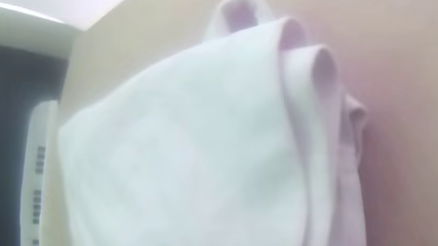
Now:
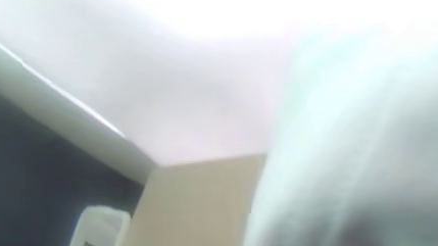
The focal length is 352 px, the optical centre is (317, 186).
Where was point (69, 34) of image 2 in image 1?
out of view
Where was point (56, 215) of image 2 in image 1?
[21, 129]
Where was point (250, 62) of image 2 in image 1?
out of view
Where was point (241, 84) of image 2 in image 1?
out of view
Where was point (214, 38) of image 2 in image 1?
out of view
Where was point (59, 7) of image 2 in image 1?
out of view
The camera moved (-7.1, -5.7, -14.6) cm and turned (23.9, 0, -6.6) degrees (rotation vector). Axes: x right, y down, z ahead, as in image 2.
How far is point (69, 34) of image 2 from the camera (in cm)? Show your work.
In image 1: out of view, so can't triangulate
Depth: about 54.4 cm
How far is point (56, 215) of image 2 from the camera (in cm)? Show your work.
In image 1: (21, 129)
Lens distortion: too large to triangulate
Depth: about 126.4 cm
